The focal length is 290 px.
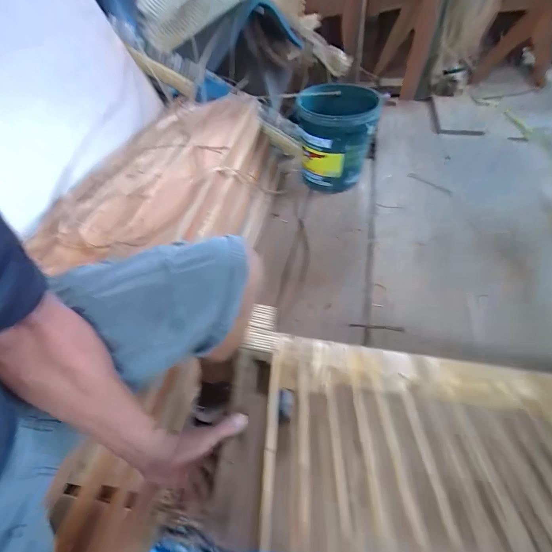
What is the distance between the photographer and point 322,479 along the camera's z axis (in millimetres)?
502

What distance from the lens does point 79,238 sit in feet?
2.113

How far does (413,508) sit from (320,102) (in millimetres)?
1275

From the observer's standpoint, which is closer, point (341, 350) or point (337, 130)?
point (341, 350)

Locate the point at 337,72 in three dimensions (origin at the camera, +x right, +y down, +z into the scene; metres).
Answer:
(0.322, -1.065, 1.533)

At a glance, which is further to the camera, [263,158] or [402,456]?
[263,158]

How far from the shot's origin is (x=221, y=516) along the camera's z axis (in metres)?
0.373

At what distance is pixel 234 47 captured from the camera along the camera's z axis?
0.978 m

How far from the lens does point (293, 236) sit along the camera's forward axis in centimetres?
113.3

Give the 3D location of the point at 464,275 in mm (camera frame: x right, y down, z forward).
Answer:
(621, -1, 967)

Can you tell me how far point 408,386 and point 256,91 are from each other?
138.5 centimetres

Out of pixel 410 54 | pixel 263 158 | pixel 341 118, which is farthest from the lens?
pixel 410 54

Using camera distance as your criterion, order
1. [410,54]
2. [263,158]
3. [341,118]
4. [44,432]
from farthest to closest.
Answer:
[410,54] → [263,158] → [341,118] → [44,432]

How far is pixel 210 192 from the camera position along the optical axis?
0.771m

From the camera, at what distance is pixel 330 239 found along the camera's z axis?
1089 mm

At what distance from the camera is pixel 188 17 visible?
1.056 meters

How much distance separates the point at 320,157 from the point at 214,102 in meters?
0.444

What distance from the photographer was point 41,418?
326 mm

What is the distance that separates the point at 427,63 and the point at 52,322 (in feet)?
8.824

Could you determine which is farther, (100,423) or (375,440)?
(375,440)

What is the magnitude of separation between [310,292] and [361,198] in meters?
0.579

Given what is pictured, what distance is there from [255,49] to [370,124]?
25.31 inches

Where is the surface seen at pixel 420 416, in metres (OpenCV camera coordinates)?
(0.250, 0.243, 0.507)
